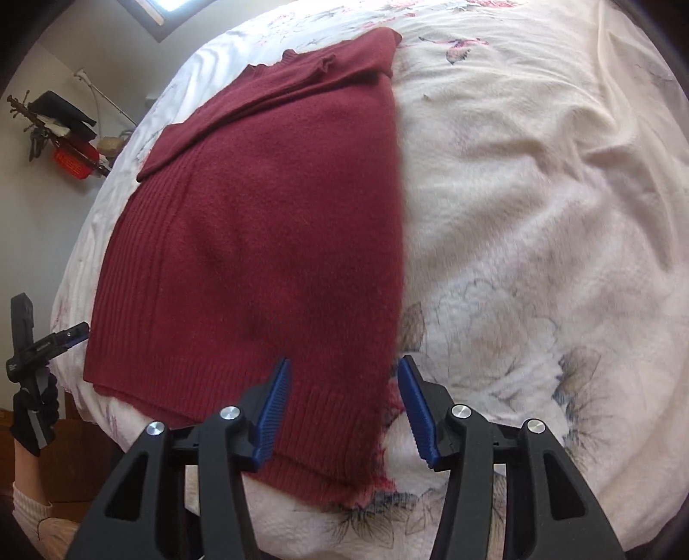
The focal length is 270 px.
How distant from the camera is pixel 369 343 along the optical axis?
0.448ft

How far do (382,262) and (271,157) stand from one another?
6.44 inches

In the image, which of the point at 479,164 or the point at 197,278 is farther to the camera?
the point at 197,278

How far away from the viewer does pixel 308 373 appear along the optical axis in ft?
0.500

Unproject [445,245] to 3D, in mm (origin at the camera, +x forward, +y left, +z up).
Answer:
(142, -58, 27)

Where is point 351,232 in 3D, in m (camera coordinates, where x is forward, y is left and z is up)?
(0.164, -0.004, 0.038)

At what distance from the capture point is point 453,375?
0.126 metres

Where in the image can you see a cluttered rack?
[65,129]

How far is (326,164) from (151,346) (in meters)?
0.236

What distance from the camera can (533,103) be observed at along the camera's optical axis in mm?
134

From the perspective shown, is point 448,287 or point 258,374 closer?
point 448,287

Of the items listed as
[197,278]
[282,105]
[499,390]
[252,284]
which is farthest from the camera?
[282,105]

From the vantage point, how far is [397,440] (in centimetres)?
12.6

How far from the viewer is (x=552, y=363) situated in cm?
10.5

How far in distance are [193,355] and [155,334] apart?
0.062 m

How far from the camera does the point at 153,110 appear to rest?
25.61 inches

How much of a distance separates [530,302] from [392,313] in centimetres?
7.8

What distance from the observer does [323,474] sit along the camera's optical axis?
0.126 metres
